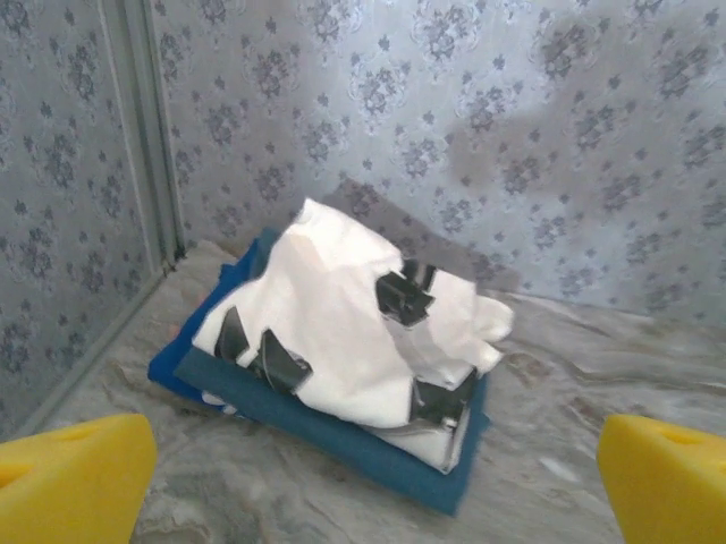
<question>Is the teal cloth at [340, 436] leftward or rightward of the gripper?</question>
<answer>The answer is left.</answer>
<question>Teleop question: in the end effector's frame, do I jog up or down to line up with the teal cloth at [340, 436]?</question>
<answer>Move the gripper down.</answer>
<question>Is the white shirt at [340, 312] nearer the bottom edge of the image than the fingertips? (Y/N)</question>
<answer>N.</answer>
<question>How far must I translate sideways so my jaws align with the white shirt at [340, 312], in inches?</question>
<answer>It comes to 1.1 in left.</answer>
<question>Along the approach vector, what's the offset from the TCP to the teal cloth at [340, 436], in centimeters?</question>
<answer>Roughly 17.5 cm ahead of the tips.</answer>
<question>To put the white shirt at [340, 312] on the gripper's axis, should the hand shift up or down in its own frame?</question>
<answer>It's down in the gripper's frame.</answer>
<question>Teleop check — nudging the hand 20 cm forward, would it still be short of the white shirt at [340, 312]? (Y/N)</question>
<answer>Y</answer>
